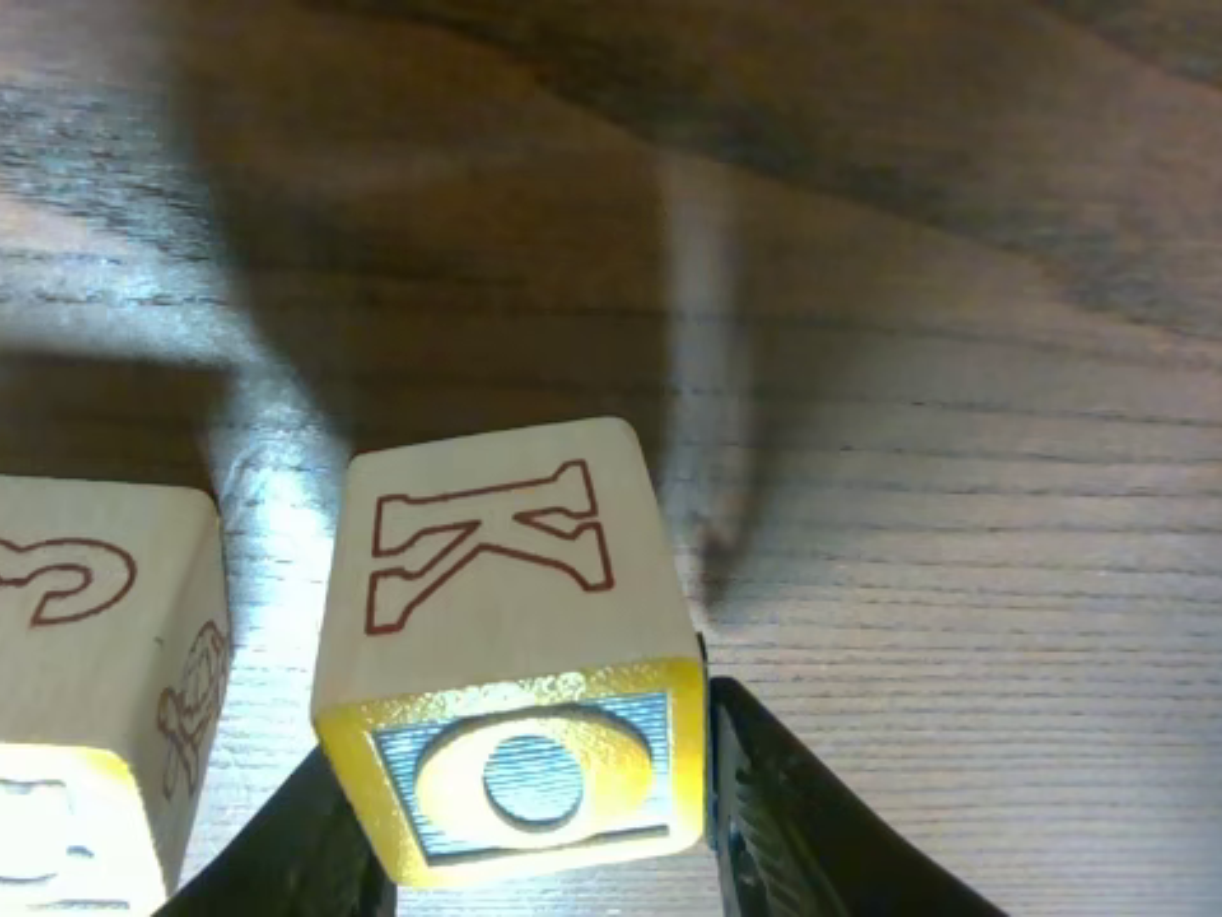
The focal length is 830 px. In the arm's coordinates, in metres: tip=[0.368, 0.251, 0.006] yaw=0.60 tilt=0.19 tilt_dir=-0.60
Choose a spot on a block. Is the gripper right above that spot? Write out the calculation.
Block: pixel (510, 673)
Spot straight below the gripper: (518, 664)
Gap right in the picture ≈ -0.002 m
Gap up in the picture ≈ 0.032 m
Picture right, in the arm's axes = (cos(yaw), sin(yaw)) = (cos(0.60), sin(0.60)) = (0.825, 0.565)
Picture up, in the arm's axes = (-sin(yaw), cos(yaw)) = (-0.565, 0.825)
Move = gap right * picture right + gap up * picture up = -0.002 * (0.825, 0.565) + 0.032 * (-0.565, 0.825) = (-0.020, 0.025) m
Target = tip + move = (0.368, 0.251) + (-0.020, 0.025) = (0.348, 0.276) m
Length of the move = sqrt((-0.020)^2 + 0.025^2) = 0.032 m
Lined up (within 0.02 m)? 0.032 >= 0.02, so no
